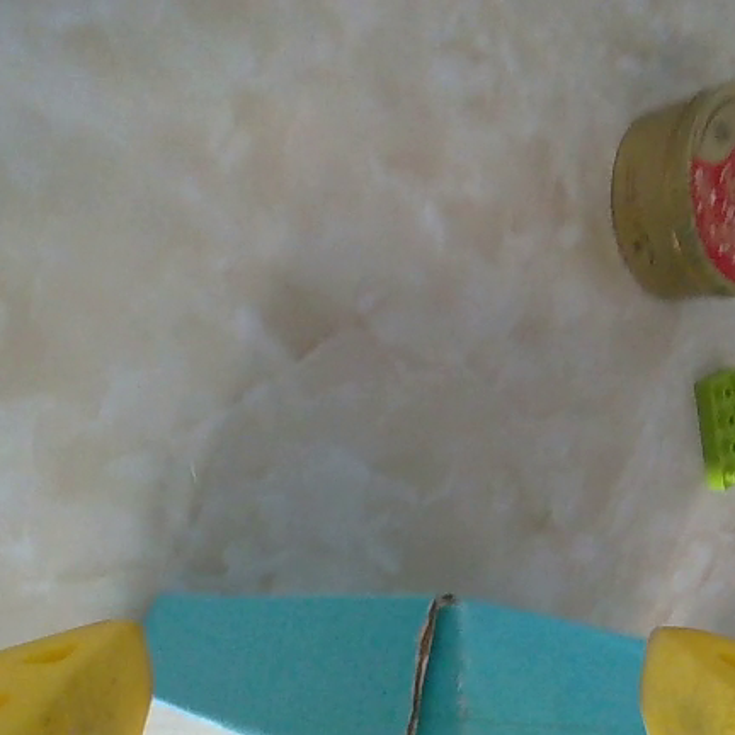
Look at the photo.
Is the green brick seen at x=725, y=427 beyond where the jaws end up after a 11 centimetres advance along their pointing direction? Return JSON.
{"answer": true}
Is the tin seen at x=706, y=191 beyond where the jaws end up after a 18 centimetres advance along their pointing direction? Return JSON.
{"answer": true}
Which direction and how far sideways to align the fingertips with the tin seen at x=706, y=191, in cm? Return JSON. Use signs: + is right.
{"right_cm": 13.8}
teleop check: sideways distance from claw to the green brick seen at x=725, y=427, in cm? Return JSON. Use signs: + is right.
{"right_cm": 18.0}
